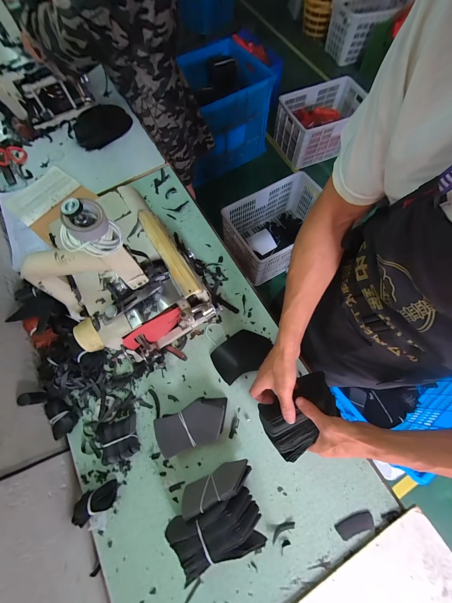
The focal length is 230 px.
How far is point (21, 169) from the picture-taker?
0.74 m

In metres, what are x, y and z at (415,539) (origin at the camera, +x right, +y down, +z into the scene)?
(0.336, 0.421, 0.399)

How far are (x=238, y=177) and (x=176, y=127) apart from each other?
86.1 centimetres

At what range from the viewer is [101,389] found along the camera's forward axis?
51.7 centimetres

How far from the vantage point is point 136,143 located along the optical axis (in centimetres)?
76.3

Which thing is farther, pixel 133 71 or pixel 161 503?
pixel 133 71

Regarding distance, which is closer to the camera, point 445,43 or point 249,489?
point 445,43

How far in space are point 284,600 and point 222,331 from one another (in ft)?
1.57

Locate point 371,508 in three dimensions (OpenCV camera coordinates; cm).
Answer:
(27.3, 38.8, 42.3)

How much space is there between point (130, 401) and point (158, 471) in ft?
0.50

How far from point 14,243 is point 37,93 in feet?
1.75

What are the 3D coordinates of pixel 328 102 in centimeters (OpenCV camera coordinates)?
(69.6, -134.9, 152.8)

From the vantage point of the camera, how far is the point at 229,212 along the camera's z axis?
1276mm

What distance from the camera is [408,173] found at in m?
0.20

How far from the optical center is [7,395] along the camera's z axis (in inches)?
16.92

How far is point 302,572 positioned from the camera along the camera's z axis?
39.7 centimetres

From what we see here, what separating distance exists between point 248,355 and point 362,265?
30.3 cm

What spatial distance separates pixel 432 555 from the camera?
1.278 ft

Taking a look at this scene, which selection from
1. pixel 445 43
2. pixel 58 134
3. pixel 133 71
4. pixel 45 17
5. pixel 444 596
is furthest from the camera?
pixel 58 134

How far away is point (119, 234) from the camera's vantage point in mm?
307

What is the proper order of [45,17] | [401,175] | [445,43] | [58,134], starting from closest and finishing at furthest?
1. [445,43]
2. [401,175]
3. [45,17]
4. [58,134]

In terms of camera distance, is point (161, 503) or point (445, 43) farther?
point (161, 503)

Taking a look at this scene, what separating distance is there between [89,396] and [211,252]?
46.1 cm
